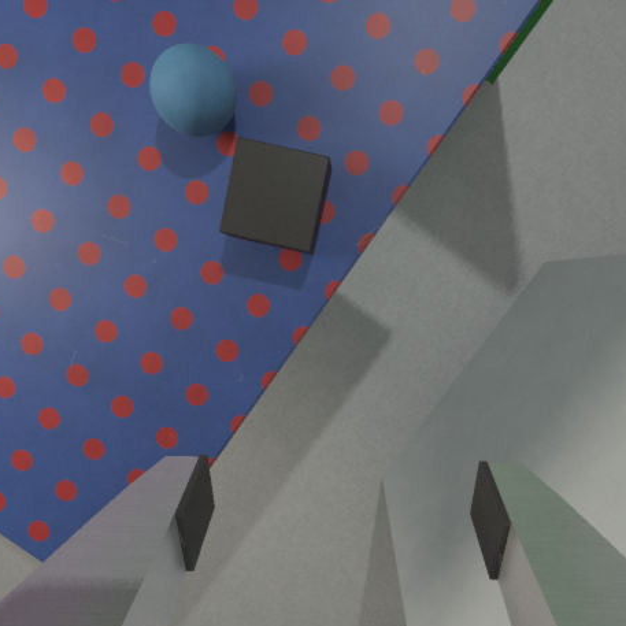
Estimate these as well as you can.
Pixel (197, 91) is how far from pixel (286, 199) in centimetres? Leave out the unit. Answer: 9
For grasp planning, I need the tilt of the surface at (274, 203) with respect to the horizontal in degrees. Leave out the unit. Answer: 0
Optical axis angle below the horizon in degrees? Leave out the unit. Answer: 84
